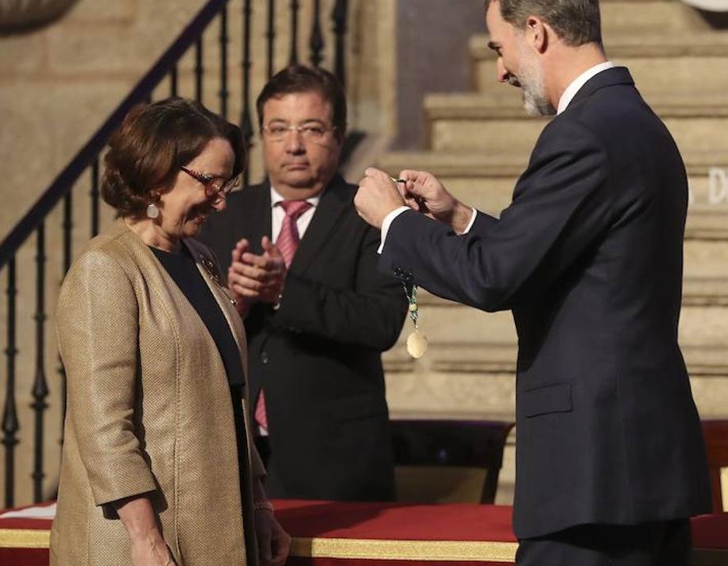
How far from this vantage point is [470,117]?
512 inches

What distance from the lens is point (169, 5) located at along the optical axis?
563 inches

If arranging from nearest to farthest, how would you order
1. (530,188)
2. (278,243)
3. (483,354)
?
(530,188) < (278,243) < (483,354)

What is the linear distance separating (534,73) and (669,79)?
294 inches

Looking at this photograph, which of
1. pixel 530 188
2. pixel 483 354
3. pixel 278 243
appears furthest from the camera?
pixel 483 354

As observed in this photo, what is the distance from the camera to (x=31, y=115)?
14.6m

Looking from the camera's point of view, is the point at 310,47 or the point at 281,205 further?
the point at 310,47

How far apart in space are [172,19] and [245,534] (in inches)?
335

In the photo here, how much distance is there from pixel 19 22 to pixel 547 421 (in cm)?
936

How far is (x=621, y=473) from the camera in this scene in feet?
17.6

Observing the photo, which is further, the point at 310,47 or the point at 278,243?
the point at 310,47

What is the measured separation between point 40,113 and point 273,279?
7.23m

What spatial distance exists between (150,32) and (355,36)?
0.99 m

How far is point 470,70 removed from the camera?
14.2 m

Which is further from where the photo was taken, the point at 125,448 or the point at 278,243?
the point at 278,243

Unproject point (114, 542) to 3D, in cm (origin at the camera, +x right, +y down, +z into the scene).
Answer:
(-36, 38, 562)

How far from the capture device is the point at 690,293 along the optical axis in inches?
441

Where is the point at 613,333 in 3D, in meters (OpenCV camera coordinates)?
(0.35, 0.07, 5.36)

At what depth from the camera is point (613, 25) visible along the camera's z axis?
1395 centimetres

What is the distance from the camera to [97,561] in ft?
18.4

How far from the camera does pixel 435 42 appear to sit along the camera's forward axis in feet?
46.7

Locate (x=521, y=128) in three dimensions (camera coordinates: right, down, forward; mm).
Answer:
(529, -518, 12941)

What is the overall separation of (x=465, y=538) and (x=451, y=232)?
2.86 feet
